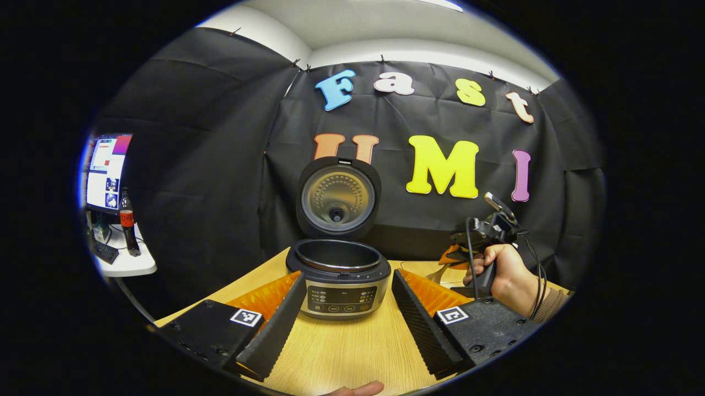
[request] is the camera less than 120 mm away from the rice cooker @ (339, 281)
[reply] Nope
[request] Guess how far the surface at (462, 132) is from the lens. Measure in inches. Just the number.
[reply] 24.8
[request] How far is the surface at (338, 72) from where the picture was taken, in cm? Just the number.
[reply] 82.6
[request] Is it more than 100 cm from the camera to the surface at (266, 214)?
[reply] Nope
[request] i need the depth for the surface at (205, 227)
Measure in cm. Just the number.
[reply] 56.7
